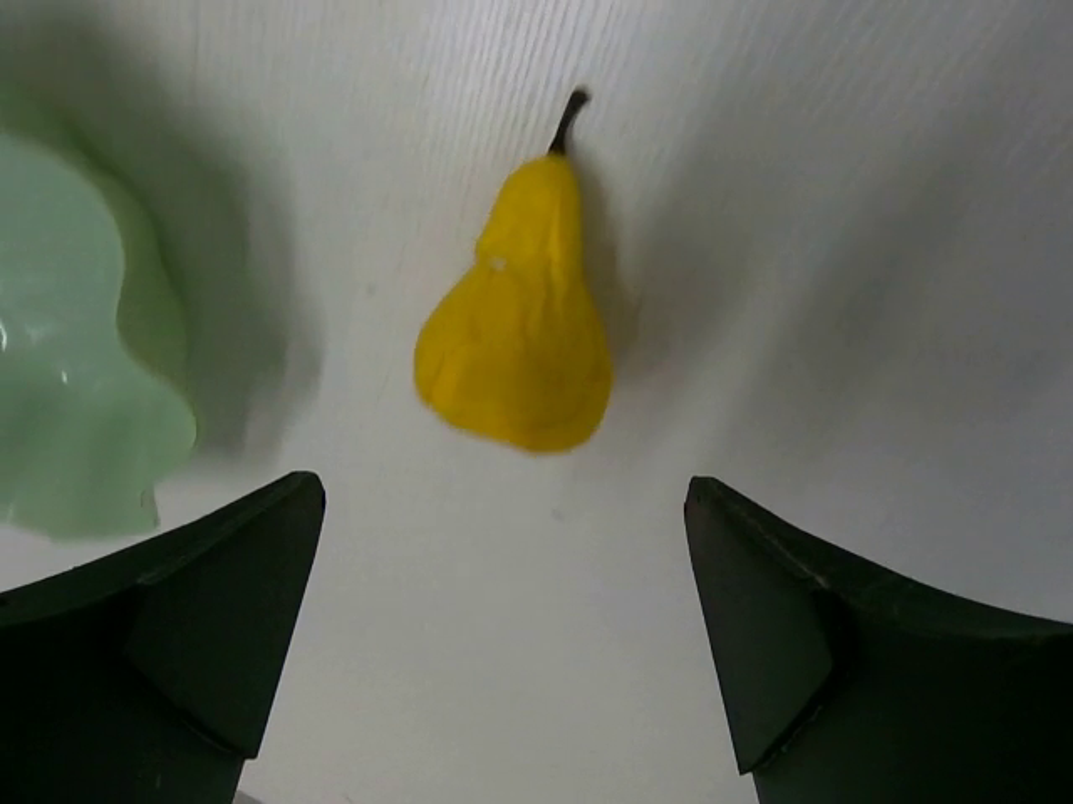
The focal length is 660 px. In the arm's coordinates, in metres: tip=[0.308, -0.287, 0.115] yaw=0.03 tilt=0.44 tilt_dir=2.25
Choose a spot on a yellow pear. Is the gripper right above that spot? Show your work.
Yellow pear: pixel (512, 359)
Where the gripper would land: (546, 395)
Gap right in the image ≈ -0.010 m
Gap up in the image ≈ 0.009 m
Image right, in the arm's axes = (cos(yaw), sin(yaw)) = (cos(0.03), sin(0.03)) = (1.000, 0.030)
Image up, in the arm's axes = (-sin(yaw), cos(yaw)) = (-0.030, 1.000)
Move = gap right × image right + gap up × image up = -0.010 × (1.000, 0.030) + 0.009 × (-0.030, 1.000) = (-0.010, 0.009) m
Goal = tip + move = (0.308, -0.287) + (-0.010, 0.009) = (0.298, -0.278) m
Length of the move = √((-0.010)² + 0.009²) = 0.013 m
Lined up (within 0.02 m)? 0.013 < 0.02, so yes
